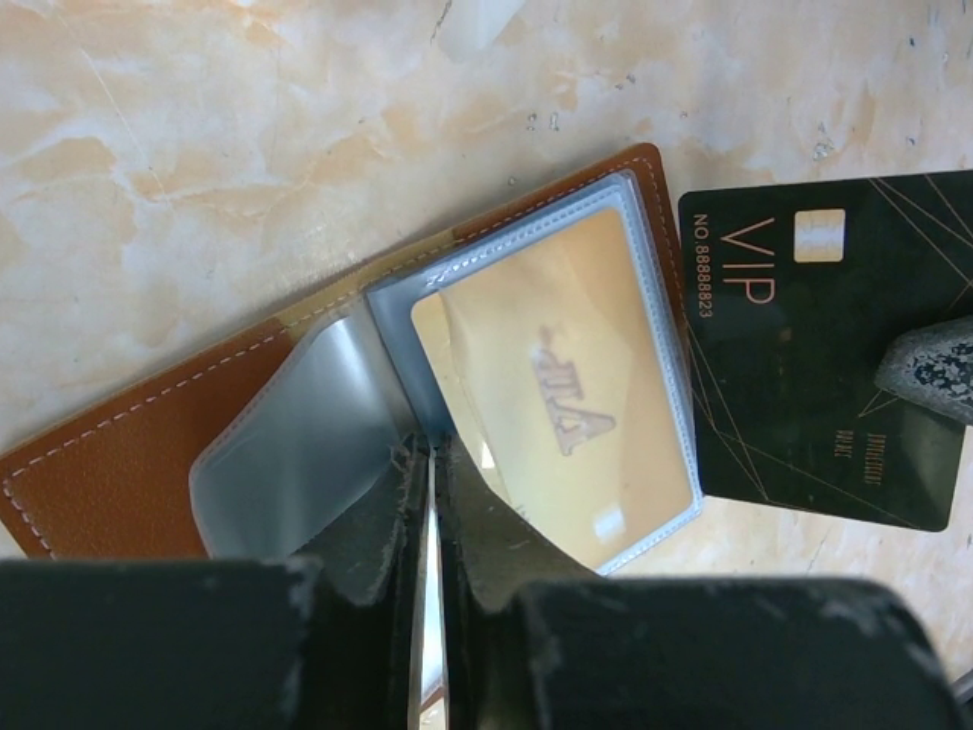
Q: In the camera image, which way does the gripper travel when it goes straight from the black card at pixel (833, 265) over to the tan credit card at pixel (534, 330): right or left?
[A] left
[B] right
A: A
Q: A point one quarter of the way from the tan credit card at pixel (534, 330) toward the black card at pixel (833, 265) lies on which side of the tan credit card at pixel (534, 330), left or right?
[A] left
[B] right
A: B
